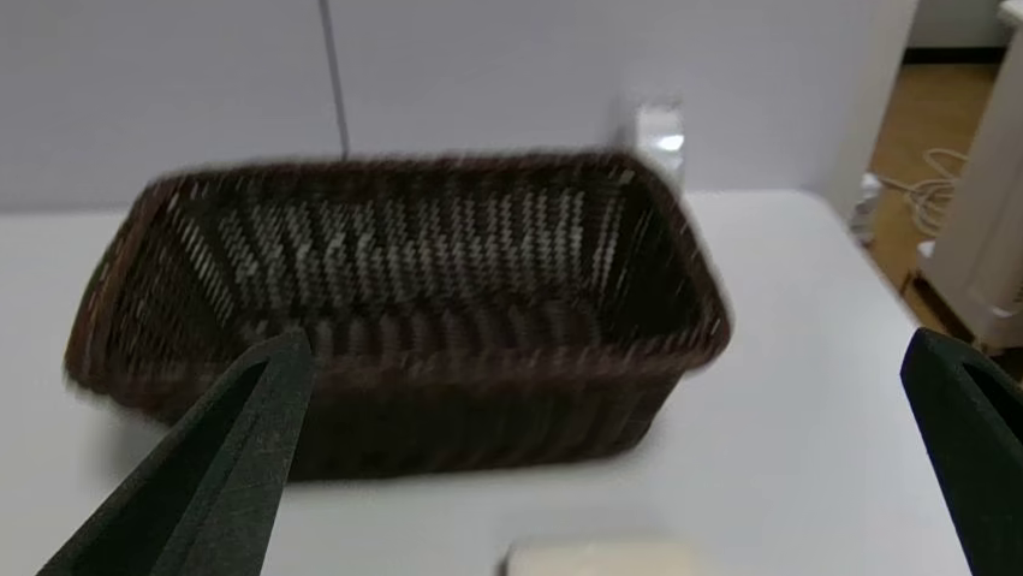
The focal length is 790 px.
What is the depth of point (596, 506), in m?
0.405
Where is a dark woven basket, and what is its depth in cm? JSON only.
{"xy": [491, 281], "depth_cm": 51.5}
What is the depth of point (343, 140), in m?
0.613
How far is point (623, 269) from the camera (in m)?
0.484
